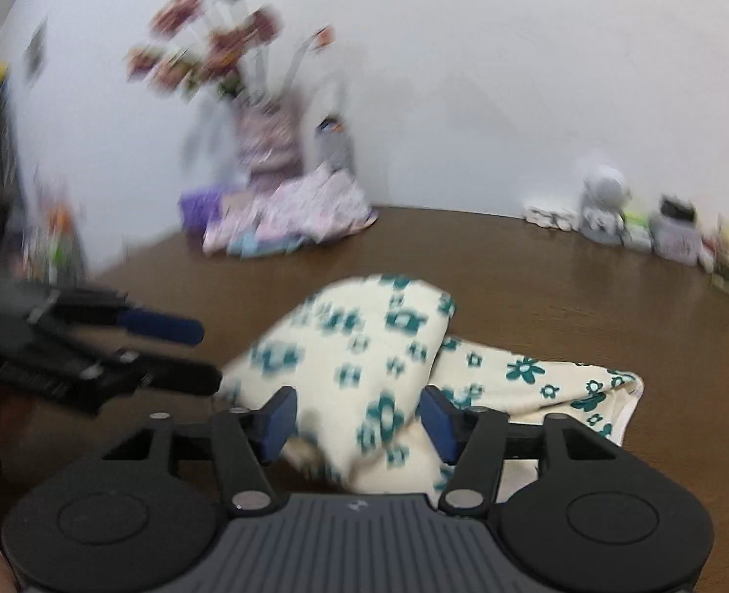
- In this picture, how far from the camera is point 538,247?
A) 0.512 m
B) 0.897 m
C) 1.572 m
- A)
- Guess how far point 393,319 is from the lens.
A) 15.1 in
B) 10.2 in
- B)
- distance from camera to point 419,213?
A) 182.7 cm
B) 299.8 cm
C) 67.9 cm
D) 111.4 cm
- C)
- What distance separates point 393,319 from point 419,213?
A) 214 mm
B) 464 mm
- B)
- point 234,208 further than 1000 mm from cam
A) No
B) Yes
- A)
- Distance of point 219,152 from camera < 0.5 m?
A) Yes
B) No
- B)
